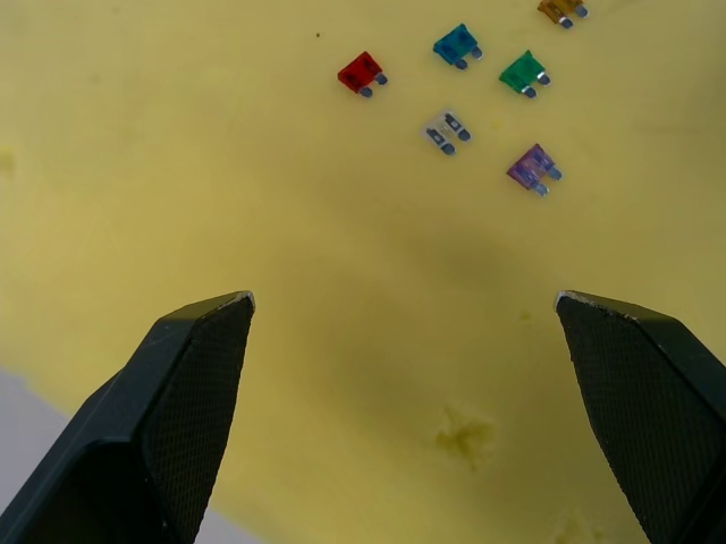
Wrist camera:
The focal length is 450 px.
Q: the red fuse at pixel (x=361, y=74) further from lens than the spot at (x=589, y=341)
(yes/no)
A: Yes.
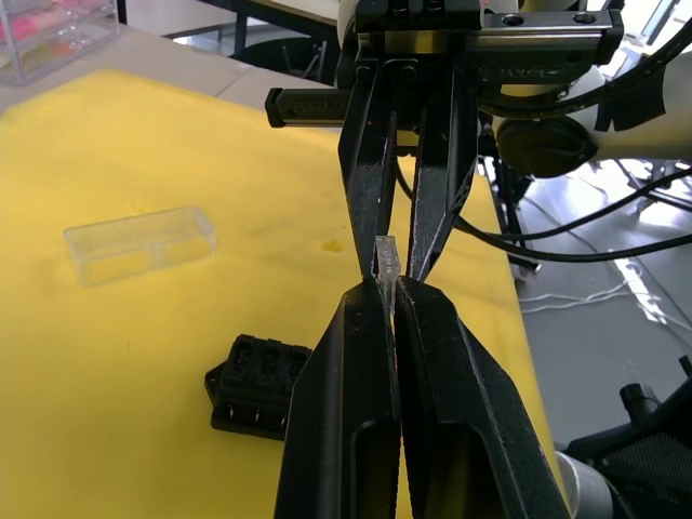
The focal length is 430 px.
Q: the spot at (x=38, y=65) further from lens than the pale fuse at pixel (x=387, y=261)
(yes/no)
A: Yes.
